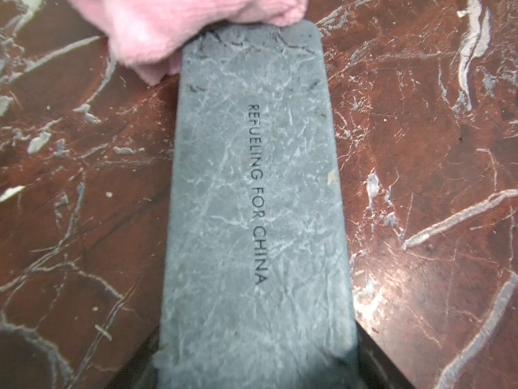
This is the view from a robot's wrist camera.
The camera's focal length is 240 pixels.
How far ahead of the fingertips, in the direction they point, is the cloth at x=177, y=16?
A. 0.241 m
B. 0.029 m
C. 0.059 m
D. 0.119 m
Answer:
C
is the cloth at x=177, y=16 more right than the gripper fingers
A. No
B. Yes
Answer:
A
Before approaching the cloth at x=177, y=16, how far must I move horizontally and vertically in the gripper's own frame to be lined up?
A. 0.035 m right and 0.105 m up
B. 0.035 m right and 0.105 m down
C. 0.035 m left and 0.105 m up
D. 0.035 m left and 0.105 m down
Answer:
C
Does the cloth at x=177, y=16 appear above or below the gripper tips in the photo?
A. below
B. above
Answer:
B
